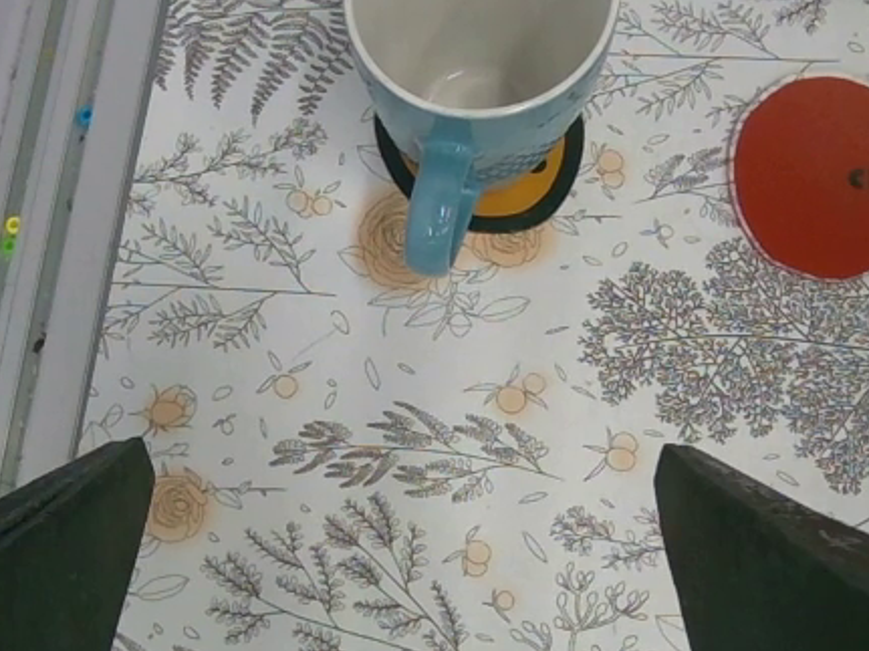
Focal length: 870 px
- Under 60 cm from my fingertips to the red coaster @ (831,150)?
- Yes.
